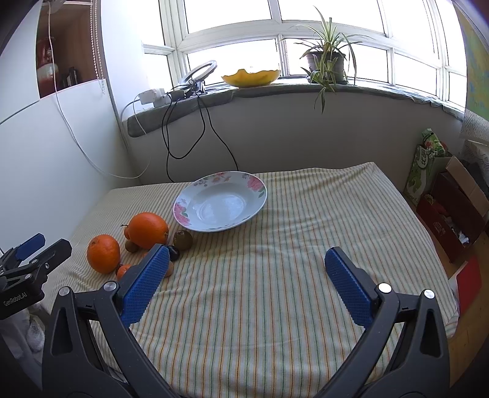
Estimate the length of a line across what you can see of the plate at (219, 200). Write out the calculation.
Physical span ~ 17.6 cm
Edges: (174, 215), (266, 188)
Apparent span = sqrt((266 - 174)**2 + (215 - 188)**2) = 96 px
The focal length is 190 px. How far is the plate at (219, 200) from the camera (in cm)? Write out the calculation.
Distance from the camera = focal length * physical span / apparent span = 190 * 17.6 / 96 = 34.8 cm
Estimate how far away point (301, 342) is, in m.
0.151
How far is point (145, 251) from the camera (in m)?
0.295
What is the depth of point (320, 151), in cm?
59.1
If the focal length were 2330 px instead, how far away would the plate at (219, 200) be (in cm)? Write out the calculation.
Distance from the camera = focal length * physical span / apparent span = 2330 * 17.6 / 96 = 427.2 cm
